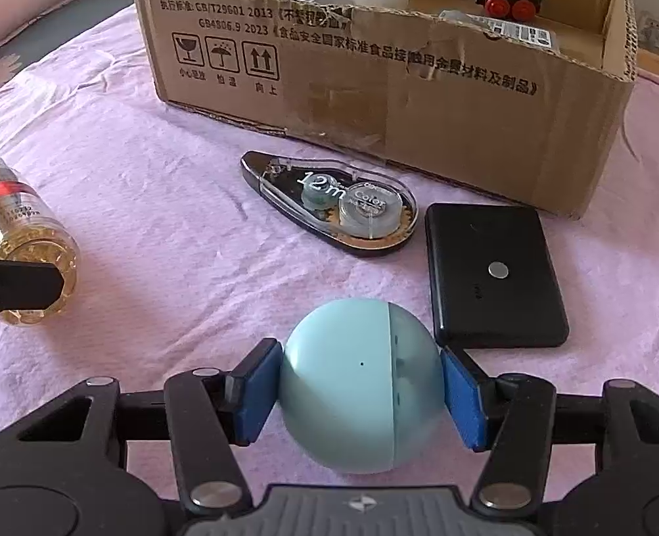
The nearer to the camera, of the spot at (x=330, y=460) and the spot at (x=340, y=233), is the spot at (x=330, y=460).
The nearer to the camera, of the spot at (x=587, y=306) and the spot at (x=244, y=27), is the spot at (x=587, y=306).
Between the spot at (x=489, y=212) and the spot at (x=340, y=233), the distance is 6 cm.
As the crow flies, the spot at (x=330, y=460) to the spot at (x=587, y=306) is 12 cm.
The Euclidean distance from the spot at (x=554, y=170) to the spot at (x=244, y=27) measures 15 cm.
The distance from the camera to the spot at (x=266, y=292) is 19 cm.
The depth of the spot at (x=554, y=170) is 18 cm.
